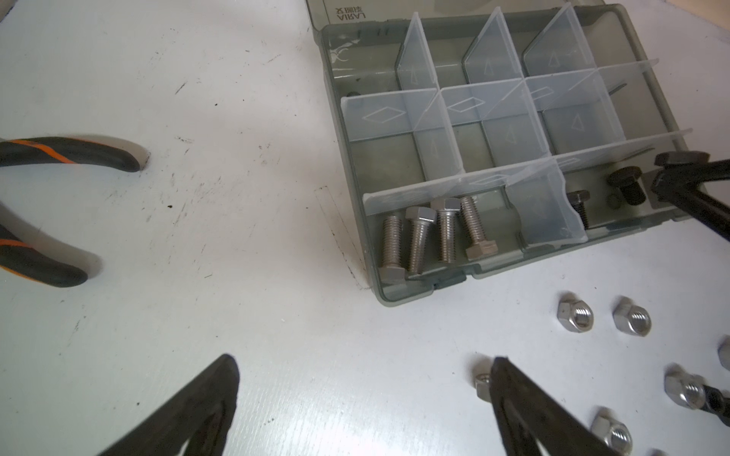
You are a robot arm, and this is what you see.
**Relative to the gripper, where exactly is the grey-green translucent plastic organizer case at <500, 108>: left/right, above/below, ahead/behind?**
0.118 metres right, then 0.074 metres up, then 0.178 metres forward

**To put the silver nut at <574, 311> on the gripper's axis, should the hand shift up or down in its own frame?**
down

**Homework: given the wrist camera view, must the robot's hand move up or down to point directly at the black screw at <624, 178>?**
up

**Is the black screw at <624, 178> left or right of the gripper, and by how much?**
0.247 metres right

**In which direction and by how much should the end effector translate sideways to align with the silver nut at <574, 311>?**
0.179 metres right

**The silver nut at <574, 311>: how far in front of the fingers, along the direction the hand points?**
about 0.101 metres

